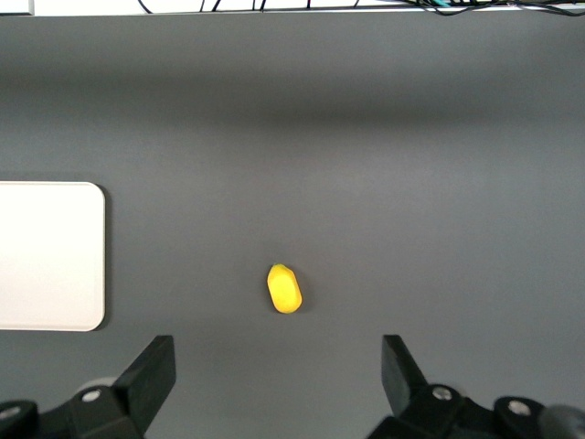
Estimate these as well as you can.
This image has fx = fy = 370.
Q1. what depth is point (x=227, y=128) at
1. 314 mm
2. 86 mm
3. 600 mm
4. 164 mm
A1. 3

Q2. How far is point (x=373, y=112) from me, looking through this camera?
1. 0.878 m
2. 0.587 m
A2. 2

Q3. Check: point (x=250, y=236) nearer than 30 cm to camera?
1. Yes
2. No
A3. 2

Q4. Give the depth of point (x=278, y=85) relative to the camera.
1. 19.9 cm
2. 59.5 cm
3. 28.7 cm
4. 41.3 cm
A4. 2

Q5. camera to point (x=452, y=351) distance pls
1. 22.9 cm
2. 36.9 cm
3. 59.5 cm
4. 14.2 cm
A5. 3

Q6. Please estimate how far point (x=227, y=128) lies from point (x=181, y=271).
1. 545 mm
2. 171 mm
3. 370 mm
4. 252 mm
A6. 4

